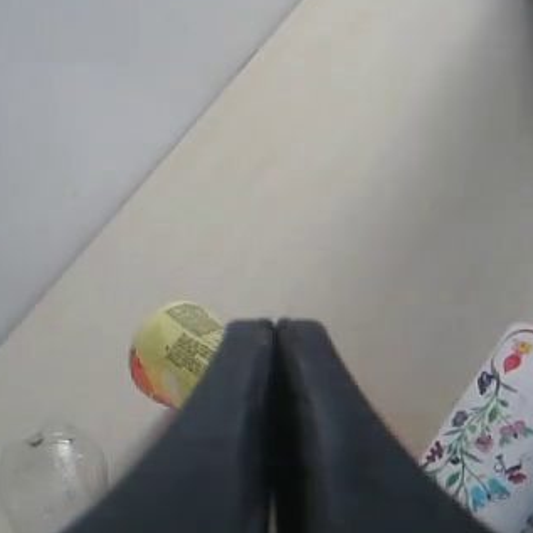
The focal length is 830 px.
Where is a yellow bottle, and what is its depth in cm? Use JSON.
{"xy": [175, 348], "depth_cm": 49.0}
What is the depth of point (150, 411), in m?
0.55
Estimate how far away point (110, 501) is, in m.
0.07
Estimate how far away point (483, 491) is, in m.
0.33
